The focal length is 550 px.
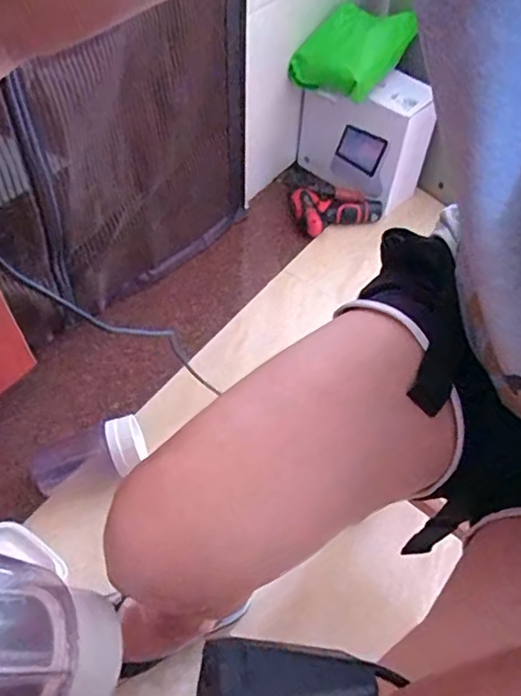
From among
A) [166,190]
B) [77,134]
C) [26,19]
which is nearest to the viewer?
[26,19]

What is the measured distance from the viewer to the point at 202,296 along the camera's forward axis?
1.101 metres

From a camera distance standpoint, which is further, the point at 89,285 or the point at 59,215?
the point at 89,285

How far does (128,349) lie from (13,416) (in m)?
0.218

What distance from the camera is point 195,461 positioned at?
0.329 meters

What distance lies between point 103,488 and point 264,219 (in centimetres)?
66.8

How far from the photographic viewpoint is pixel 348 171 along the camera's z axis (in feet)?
4.044

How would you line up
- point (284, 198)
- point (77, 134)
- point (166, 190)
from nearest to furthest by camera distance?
point (77, 134) < point (166, 190) < point (284, 198)

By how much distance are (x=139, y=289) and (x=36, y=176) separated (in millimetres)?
408

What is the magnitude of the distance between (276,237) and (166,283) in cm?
26.3

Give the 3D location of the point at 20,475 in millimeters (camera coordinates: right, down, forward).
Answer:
(-372, 197, 859)

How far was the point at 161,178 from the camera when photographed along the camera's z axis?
3.142ft

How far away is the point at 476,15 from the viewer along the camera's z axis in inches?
8.00

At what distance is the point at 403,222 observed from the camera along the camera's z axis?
127.8 cm

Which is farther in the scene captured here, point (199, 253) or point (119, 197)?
point (199, 253)

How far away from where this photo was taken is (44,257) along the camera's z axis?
0.800 metres

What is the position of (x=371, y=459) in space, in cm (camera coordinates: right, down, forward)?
(7.8, 7.8, 38.5)

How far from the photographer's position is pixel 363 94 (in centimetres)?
109.9

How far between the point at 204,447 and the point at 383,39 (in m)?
1.030

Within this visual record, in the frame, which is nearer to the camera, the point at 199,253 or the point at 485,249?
the point at 485,249

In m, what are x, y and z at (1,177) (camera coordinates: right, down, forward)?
(-0.302, -0.198, 0.645)

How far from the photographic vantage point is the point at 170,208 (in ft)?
3.407

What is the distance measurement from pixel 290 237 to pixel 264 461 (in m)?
0.908
